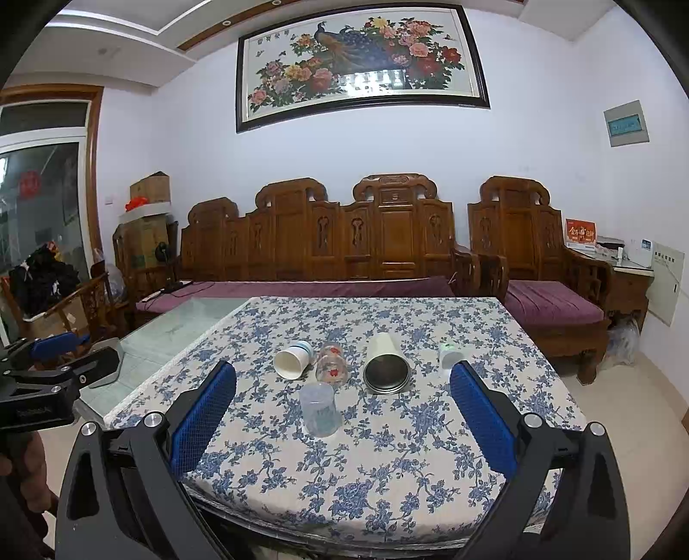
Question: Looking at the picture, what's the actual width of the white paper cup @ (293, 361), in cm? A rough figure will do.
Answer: 6 cm.

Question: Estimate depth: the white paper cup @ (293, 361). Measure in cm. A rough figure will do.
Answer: 55 cm.

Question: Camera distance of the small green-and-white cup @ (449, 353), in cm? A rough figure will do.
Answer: 51 cm.

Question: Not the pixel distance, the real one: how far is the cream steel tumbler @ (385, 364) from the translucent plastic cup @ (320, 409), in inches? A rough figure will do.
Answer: 7 in.

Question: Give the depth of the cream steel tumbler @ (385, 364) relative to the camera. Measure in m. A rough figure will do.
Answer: 0.50 m.

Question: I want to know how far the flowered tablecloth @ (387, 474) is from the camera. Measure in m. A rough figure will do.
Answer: 0.31 m.

